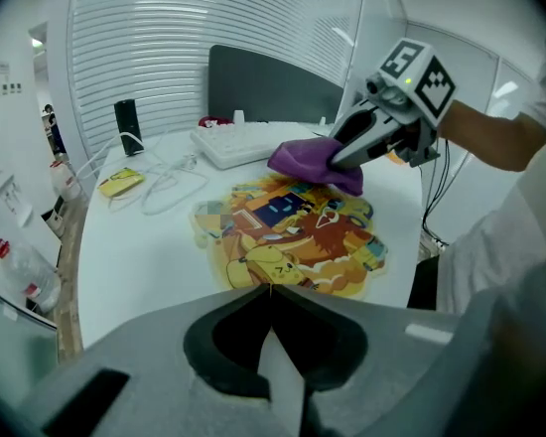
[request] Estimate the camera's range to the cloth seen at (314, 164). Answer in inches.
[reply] 7.3 inches.
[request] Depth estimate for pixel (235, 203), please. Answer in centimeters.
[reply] 18.1 centimeters.
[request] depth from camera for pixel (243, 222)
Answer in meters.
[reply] 0.160 meters.
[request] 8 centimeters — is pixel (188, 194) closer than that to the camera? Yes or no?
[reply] No.
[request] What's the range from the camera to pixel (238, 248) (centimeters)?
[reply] 13.6 centimeters.
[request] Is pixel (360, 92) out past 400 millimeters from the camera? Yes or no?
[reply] Yes.
